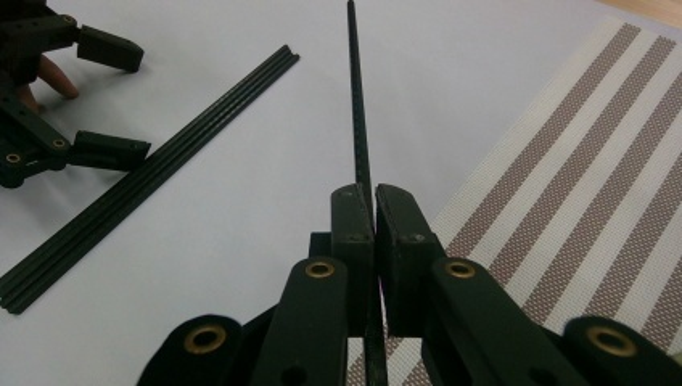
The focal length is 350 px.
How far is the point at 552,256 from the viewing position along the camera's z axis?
0.179 m

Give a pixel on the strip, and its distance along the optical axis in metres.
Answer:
[161,176], 0.223 metres

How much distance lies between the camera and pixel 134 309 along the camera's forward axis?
18.9 centimetres

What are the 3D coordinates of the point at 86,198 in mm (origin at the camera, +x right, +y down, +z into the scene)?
(-165, 4, 226)

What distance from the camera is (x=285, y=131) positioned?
23.2 centimetres

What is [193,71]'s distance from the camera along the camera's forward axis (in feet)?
0.878

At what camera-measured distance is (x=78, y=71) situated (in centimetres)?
28.1

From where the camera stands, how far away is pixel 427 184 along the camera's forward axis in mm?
204

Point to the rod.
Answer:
(356, 97)

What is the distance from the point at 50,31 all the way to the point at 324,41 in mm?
180

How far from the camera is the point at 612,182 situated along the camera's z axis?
0.193 meters

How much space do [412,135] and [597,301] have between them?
0.129m

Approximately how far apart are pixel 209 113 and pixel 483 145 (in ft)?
0.596

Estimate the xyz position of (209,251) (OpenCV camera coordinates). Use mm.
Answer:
(-74, 34, 199)

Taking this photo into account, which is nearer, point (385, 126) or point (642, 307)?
point (642, 307)

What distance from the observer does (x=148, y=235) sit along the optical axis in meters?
0.208

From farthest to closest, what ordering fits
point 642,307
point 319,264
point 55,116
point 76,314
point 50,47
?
point 55,116 → point 50,47 → point 76,314 → point 642,307 → point 319,264

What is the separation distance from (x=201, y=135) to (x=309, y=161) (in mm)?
78

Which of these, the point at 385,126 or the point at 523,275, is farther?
the point at 385,126
